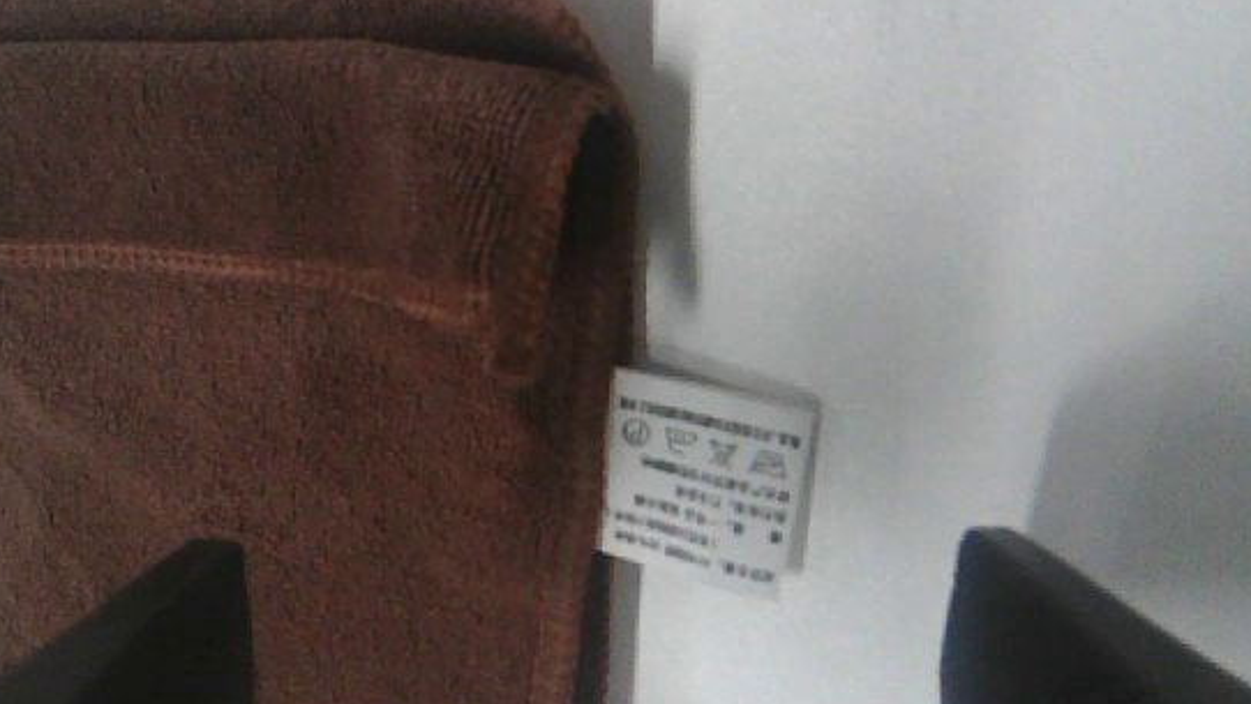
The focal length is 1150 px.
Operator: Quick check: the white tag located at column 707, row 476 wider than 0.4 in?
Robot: yes
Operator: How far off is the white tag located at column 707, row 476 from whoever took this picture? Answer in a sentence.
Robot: Seen from the camera, the white tag located at column 707, row 476 lies at a depth of 13.7 cm.
